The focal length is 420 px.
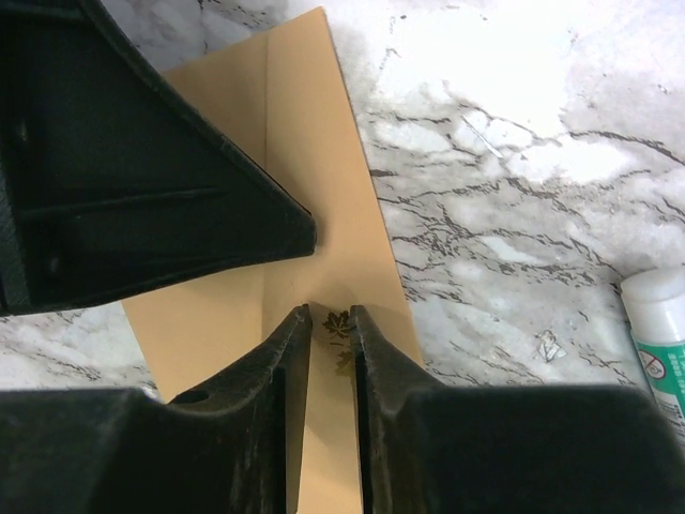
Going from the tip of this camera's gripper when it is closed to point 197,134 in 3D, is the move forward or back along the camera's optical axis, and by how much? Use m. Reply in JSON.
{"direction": "back", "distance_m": 0.041}

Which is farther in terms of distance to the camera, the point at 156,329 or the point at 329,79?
the point at 156,329

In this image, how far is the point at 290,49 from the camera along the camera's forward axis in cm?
13.4

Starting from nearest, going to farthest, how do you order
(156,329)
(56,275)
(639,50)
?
(56,275) < (639,50) < (156,329)

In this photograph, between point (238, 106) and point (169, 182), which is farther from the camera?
point (238, 106)

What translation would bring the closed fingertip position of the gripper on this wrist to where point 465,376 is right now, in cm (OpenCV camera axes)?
(4.9, 2.3, 0.3)

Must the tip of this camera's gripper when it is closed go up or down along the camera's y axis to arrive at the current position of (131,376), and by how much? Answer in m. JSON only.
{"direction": "down", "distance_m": 0.030}

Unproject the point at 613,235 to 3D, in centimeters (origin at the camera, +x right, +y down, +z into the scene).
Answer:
(8.5, -0.8, 13.2)

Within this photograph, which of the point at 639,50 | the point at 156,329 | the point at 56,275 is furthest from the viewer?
the point at 156,329

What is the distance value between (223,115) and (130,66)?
0.051 metres

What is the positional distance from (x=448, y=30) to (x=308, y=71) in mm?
45

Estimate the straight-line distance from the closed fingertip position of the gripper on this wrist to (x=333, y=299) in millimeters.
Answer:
6

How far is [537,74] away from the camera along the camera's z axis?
0.125m

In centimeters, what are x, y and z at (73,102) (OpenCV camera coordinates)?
(-6.0, -3.5, 9.1)

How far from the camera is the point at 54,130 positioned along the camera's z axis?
9.1cm

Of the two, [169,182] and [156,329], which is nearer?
[169,182]

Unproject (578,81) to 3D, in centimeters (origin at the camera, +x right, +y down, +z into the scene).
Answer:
(6.9, -5.3, 12.3)

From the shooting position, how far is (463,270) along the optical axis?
14.3 cm

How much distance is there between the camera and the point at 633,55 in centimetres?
12.0

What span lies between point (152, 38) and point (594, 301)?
6.81 inches

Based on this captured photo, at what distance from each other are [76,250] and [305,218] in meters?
0.064

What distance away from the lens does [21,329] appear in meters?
0.182

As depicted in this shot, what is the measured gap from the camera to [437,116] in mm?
132

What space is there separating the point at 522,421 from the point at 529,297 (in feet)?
0.393

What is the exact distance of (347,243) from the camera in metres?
0.146

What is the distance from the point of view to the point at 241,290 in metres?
0.158

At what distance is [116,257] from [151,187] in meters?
0.020
